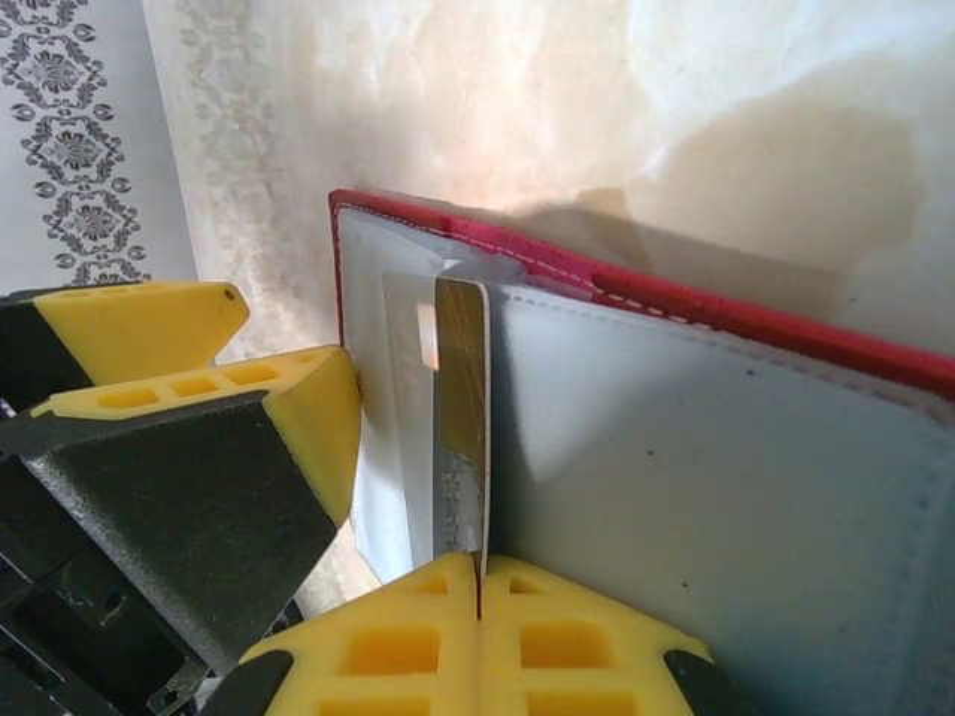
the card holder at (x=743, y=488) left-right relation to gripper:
right
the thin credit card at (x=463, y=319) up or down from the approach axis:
up
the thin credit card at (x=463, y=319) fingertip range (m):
0.042
